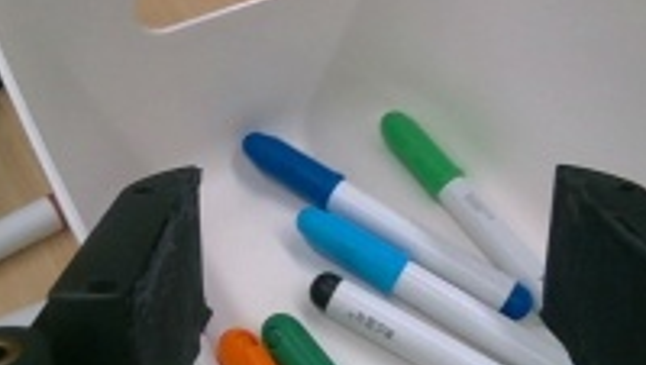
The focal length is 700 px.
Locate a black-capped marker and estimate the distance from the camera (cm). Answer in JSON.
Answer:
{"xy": [440, 353], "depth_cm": 26.0}

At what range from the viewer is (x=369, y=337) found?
0.269m

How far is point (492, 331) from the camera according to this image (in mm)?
264

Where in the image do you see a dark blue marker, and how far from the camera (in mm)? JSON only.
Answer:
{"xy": [376, 218], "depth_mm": 287}

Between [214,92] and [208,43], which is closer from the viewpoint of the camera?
[208,43]

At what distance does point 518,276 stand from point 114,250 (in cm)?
22.9

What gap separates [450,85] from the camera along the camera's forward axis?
0.986 feet

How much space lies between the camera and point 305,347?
0.253 m

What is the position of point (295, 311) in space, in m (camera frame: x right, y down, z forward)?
(-0.011, 0.051, 0.277)

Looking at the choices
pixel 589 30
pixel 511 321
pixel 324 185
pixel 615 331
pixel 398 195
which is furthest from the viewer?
pixel 398 195

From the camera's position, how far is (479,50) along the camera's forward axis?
0.279 metres

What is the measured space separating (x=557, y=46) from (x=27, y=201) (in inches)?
8.79

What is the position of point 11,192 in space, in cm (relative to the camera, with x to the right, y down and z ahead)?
(-13.5, 0.4, 30.1)

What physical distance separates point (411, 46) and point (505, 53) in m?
0.044

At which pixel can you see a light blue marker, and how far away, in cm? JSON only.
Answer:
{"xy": [424, 285], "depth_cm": 27.1}

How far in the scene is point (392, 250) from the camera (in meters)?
0.276

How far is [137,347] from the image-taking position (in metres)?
0.070

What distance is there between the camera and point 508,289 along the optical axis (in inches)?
10.80

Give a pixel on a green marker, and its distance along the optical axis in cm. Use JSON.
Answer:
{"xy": [444, 185], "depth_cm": 30.4}

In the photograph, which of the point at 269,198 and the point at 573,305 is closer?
the point at 573,305

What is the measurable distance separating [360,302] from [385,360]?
2.4 centimetres
